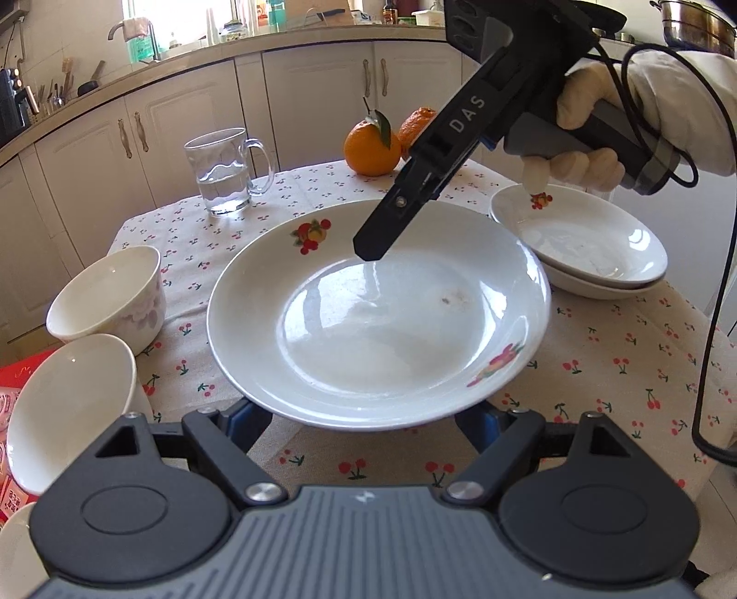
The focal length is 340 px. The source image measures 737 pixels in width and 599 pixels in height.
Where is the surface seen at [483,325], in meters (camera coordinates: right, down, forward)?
(0.060, 0.008, 0.167)

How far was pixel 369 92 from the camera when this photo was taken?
1.021 meters

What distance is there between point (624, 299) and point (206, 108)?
3.716 feet

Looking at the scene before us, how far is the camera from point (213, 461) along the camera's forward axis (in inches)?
2.69

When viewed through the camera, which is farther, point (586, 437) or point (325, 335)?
point (325, 335)

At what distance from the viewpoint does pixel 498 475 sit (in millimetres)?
64

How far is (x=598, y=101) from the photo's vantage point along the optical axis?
136 mm

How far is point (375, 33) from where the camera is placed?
853 millimetres

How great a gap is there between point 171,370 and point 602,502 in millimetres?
243

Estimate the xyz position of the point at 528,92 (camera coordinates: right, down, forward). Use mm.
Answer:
(84, -111, 135)

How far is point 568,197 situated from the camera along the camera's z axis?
12.35 inches

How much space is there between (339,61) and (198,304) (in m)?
1.043

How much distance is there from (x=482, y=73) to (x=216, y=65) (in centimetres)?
104.6

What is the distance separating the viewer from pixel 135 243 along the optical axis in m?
0.363

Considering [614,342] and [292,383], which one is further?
[614,342]

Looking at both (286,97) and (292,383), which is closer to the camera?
(292,383)

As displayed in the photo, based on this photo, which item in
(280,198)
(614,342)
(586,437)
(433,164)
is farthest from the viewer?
(280,198)

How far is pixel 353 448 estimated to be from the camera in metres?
0.166

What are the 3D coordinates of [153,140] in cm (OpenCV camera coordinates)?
(-66.7, -53.6, 83.6)

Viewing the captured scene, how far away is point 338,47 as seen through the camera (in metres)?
0.877

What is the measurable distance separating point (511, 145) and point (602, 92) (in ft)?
0.230

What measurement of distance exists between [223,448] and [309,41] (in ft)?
3.736

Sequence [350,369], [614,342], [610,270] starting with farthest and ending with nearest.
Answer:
[610,270] > [614,342] > [350,369]
